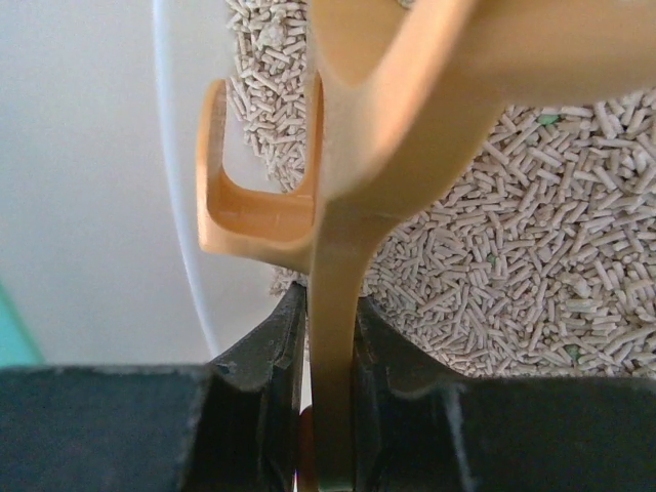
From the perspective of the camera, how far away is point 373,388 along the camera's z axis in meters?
0.061

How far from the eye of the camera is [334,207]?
0.252 ft

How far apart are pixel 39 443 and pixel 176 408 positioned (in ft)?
0.034

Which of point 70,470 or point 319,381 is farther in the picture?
point 319,381

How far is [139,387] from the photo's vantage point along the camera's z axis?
0.033 m

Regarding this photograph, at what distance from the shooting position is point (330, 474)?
0.104 metres

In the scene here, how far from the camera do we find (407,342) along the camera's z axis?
0.092m

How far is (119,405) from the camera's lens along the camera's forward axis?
3.2 centimetres

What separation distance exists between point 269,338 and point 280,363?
1.5 cm

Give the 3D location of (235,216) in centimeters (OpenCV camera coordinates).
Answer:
(-2.8, -0.8, 11.5)

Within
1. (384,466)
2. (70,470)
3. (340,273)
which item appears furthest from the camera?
(340,273)

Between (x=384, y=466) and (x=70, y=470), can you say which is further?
(x=384, y=466)

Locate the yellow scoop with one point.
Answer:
[410,92]

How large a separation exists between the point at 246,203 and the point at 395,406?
3.38 inches

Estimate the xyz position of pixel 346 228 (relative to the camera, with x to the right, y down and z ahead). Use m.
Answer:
(0.003, -0.004, 0.079)

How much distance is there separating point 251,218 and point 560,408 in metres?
0.094

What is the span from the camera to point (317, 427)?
9.9cm

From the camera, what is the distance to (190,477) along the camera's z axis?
0.096 ft
